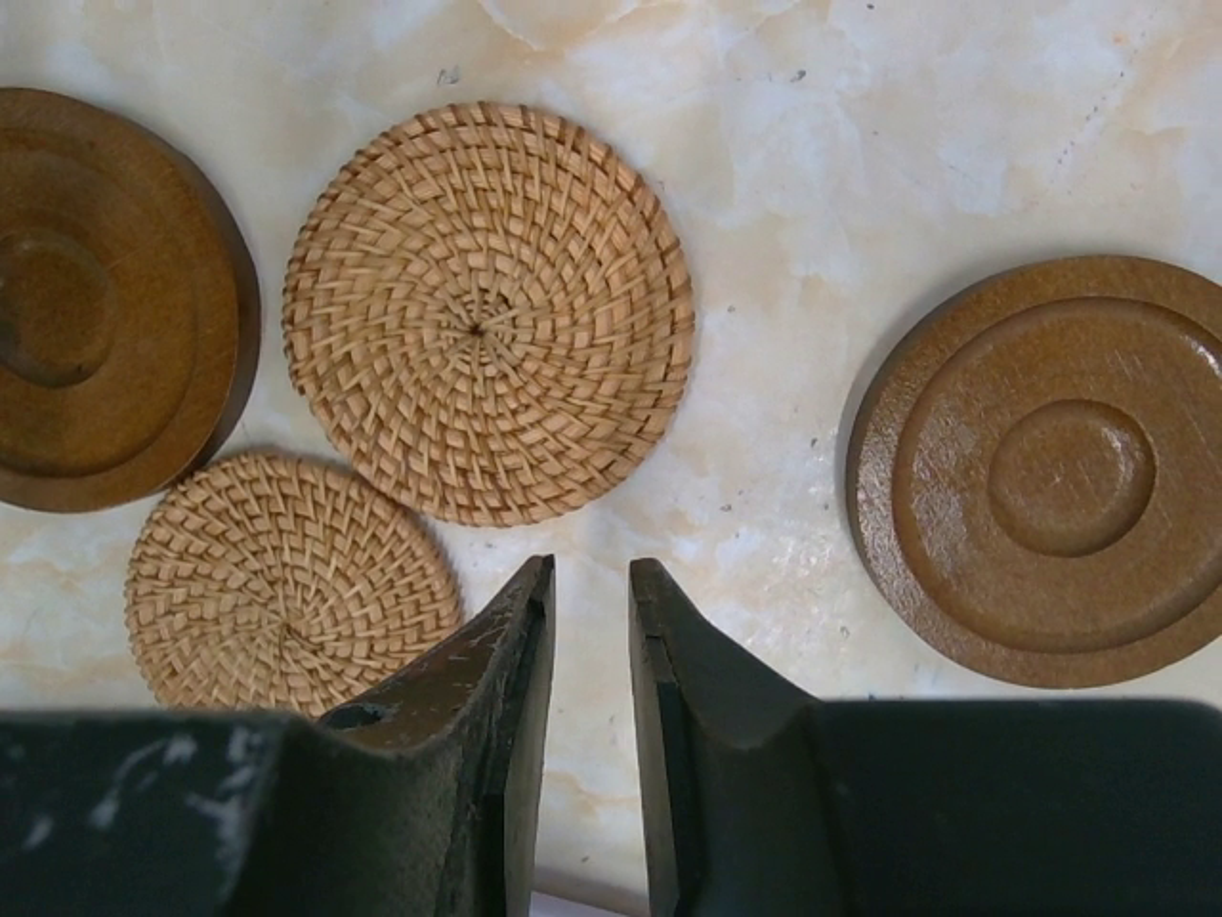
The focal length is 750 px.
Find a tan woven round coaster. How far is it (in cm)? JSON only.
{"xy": [489, 323], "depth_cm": 19.2}
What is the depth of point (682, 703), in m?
0.078
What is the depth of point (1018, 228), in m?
0.183
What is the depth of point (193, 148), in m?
0.193
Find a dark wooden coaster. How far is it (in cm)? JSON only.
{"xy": [1037, 440], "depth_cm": 18.6}
